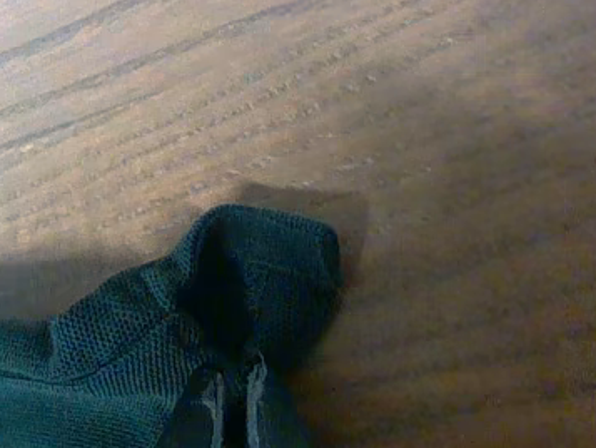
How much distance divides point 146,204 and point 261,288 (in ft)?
0.116

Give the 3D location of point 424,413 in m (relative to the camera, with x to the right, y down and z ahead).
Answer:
(0.020, 0.031, 0.091)

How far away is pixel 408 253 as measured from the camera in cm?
9.6

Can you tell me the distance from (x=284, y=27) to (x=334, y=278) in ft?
0.174

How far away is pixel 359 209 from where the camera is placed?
0.328 feet

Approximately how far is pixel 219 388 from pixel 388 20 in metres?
0.073

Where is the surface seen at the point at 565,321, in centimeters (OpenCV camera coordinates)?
(4.0, 1.5, 8.6)

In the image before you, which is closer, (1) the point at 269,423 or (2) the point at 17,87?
(1) the point at 269,423

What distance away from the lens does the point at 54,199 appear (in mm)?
130

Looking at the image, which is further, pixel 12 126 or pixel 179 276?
pixel 12 126

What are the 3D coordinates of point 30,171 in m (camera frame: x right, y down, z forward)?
(-0.070, -0.014, 0.135)

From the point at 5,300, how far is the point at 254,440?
3.72 inches

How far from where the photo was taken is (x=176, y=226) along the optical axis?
0.115 metres

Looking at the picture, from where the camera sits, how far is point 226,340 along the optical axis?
0.344 ft

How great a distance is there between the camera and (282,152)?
0.353ft

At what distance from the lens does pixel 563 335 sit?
0.085 metres

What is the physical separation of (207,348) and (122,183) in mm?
45

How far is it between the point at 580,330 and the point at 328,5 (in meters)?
0.073

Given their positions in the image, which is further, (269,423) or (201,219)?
(201,219)

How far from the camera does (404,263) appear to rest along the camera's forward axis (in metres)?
0.096

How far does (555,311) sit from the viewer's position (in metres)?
0.086

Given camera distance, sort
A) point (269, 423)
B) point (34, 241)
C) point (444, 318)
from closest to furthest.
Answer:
point (269, 423), point (444, 318), point (34, 241)

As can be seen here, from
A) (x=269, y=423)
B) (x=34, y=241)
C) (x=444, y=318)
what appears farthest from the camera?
(x=34, y=241)
